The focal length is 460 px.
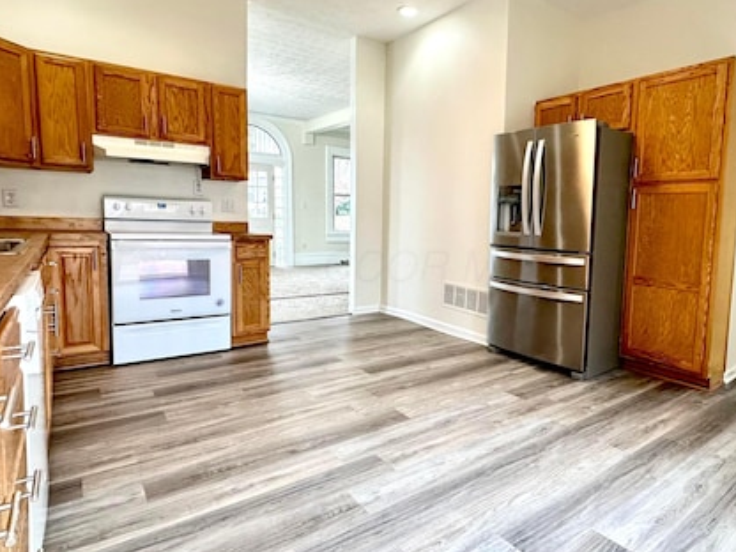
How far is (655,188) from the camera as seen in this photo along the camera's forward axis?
2.99m

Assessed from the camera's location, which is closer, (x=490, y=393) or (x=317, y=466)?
(x=317, y=466)

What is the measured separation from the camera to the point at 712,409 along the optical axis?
98.8 inches

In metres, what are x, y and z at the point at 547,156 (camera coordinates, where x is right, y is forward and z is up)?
(1.32, 3.12, 0.87)

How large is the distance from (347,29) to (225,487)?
4473 millimetres

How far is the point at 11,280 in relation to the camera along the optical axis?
125 cm

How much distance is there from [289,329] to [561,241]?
2.73 meters

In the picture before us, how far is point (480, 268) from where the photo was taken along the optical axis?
13.2ft

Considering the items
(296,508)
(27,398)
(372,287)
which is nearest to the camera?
(27,398)

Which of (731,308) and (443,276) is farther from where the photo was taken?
(443,276)

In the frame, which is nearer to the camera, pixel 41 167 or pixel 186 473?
pixel 186 473

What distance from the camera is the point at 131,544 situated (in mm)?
1729

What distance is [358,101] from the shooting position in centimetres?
513

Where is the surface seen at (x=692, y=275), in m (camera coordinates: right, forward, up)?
(2.21, 2.80, 0.00)

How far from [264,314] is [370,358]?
3.46 ft

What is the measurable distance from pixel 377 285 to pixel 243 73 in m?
2.57

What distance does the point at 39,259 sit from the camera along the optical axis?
7.50 feet

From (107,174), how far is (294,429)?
261cm

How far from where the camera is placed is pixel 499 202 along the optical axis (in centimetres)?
357

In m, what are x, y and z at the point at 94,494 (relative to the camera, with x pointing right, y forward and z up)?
(-1.05, 2.02, -0.86)

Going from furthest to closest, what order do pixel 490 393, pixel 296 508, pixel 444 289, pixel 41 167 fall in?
pixel 444 289 > pixel 41 167 > pixel 490 393 > pixel 296 508

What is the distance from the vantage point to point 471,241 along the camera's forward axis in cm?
412

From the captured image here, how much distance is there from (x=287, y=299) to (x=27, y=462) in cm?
475
